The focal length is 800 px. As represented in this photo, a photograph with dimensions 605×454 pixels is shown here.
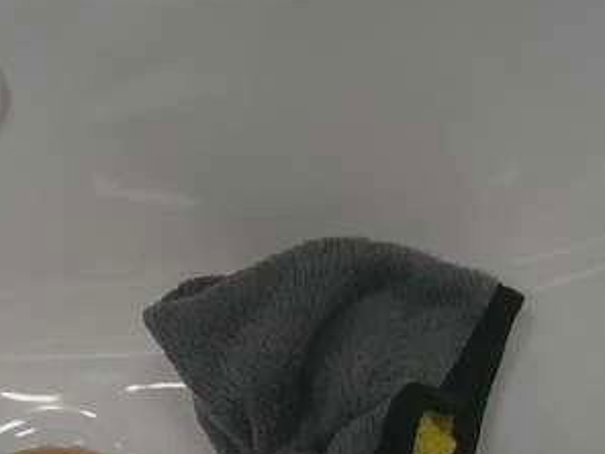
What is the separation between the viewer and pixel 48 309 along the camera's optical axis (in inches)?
9.87

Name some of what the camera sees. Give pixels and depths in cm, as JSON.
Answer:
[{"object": "dark grey towel", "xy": [330, 350], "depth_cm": 20.9}]

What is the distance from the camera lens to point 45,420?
0.802 feet

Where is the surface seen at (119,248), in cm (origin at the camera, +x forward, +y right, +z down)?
(23.9, -5.5, 0.7)

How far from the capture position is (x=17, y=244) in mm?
242

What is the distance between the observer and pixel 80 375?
24.9cm

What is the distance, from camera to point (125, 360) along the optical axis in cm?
24.9

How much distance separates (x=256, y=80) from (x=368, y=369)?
0.259 ft

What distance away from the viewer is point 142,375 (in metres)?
0.247

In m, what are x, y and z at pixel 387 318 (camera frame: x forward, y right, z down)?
(0.214, 0.023, 0.025)

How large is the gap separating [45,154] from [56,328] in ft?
0.194

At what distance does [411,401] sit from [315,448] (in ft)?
0.088

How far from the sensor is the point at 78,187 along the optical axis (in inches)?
8.99

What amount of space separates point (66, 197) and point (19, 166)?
0.049 feet

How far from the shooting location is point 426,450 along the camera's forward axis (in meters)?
0.195
